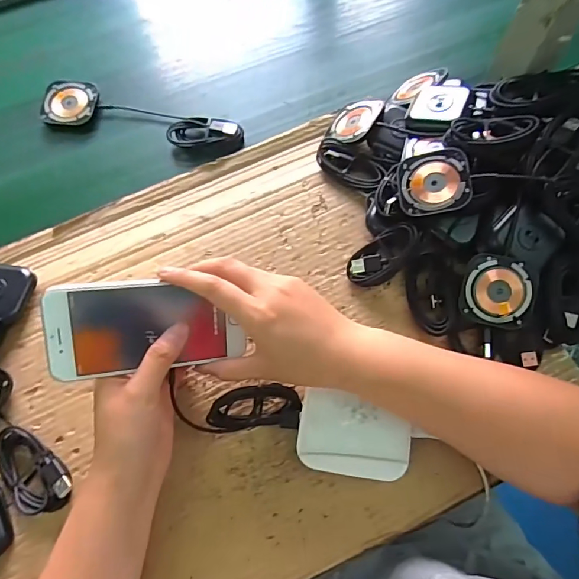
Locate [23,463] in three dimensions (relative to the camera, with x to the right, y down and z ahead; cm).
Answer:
(-21.7, 14.3, 35.8)

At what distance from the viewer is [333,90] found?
0.526 m

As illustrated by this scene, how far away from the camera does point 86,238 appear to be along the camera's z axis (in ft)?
1.477

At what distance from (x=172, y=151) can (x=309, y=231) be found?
0.600ft

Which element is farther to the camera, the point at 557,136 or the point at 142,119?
the point at 142,119

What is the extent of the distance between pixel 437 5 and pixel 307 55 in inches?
7.23

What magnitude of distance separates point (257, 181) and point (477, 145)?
21.5 cm

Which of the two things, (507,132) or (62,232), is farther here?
(62,232)

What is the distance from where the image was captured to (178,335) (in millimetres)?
314

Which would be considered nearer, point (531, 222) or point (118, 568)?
point (118, 568)

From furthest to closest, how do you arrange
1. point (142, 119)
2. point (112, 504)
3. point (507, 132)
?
point (142, 119) → point (507, 132) → point (112, 504)

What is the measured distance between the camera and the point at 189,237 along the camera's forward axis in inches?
17.17

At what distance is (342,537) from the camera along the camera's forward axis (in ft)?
1.116

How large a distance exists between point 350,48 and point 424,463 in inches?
19.70

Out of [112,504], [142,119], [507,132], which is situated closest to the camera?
[112,504]

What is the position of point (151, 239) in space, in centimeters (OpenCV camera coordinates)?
(-13.7, -5.0, 44.0)

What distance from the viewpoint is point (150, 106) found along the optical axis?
20.17 inches

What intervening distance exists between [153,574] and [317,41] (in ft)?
2.024

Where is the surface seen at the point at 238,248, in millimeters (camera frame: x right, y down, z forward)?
(-49, -40, 428)

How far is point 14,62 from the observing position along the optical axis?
551 millimetres

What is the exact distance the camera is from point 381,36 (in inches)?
22.26

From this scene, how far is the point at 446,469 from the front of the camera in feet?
1.162

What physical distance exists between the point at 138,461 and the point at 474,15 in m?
0.631
